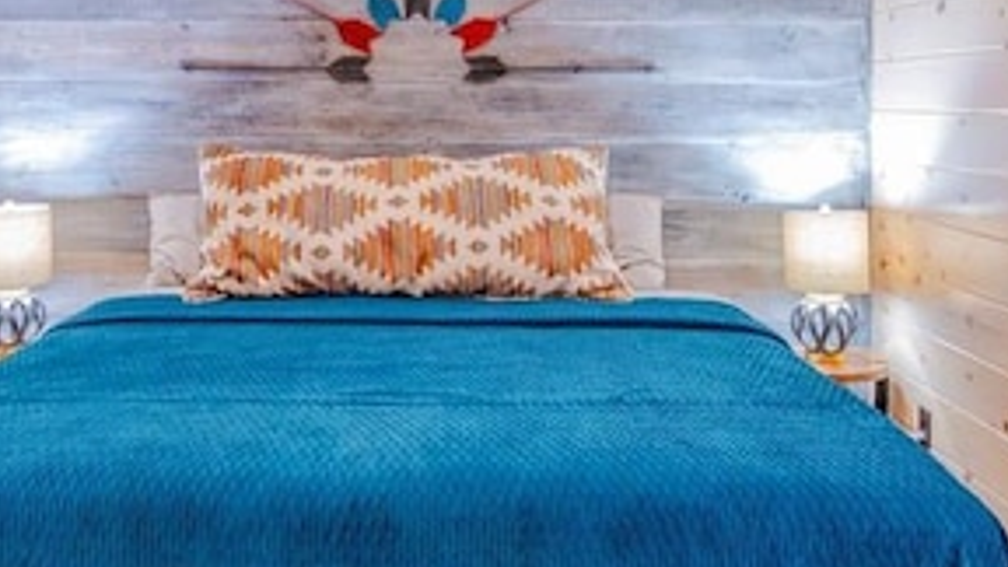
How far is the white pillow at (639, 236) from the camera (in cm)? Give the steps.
Edges: (634, 192), (639, 292)
Actual size ≈ 27.1 cm
Size in the image = √((639 − 634)² + (292 − 192)²) = 100 px
Focal length ≈ 1180 px
Depth = focal length × actual size ÷ size in the image = 1180 × 27.1 ÷ 100 = 319.8 cm
